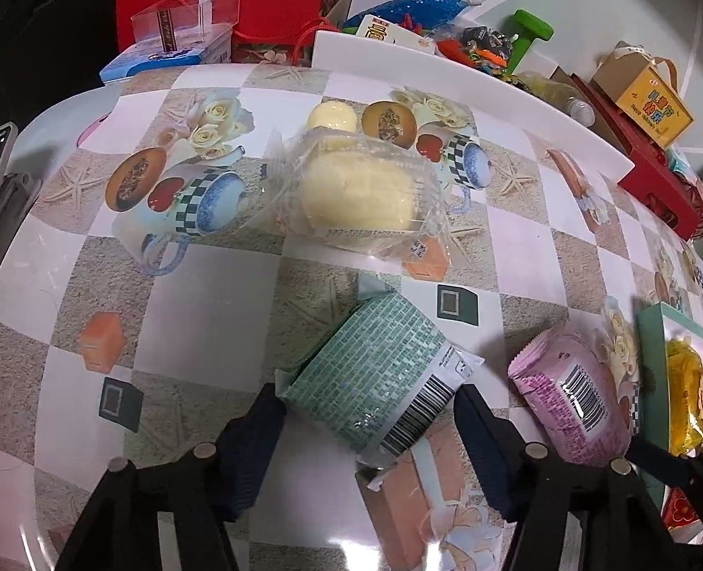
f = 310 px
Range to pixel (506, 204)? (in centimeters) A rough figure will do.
~20 cm.
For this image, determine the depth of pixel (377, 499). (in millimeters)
~110 mm.
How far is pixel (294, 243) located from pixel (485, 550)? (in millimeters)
~186 mm.
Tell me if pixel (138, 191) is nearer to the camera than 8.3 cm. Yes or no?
No.
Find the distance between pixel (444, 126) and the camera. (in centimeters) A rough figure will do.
~21 cm.
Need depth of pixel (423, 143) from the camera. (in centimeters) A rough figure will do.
~20 cm.
